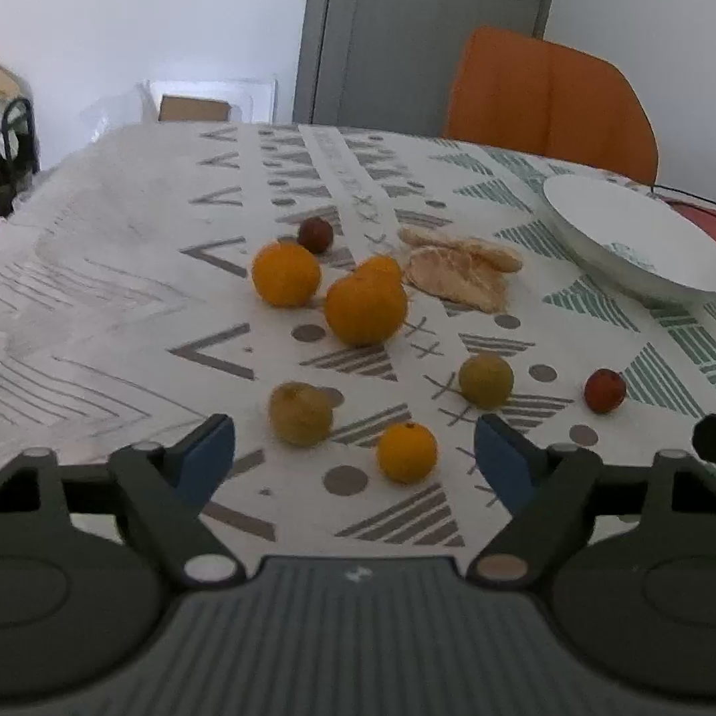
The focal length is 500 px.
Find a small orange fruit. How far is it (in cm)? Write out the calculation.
Pixel: (286, 273)
Edges: (251, 274), (320, 274)
Apparent span = 320 − 251 = 69 px
True span ≈ 3.8 cm
Distance from the camera = focal length × true span ÷ apparent span = 500 × 3.8 ÷ 69 = 27.5 cm
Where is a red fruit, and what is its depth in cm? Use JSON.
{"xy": [605, 388], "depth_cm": 24.5}
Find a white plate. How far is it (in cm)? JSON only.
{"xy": [657, 255], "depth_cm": 42.4}
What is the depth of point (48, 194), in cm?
35.6
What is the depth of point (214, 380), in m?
0.230
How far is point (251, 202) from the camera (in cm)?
37.4
